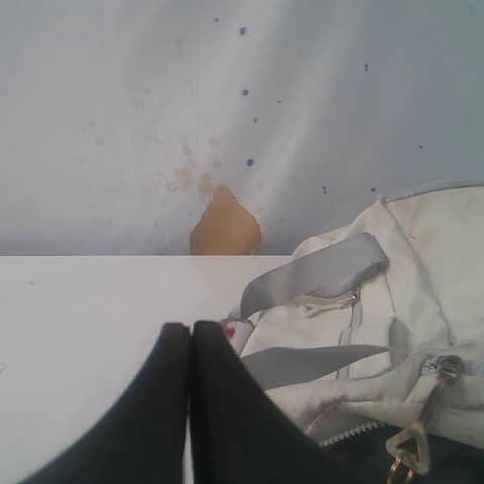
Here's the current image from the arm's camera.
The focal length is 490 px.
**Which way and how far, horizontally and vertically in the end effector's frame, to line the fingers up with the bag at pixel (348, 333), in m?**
Right by 0.145 m, then down by 0.179 m.

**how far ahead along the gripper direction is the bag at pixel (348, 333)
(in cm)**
Around 28.1 cm.

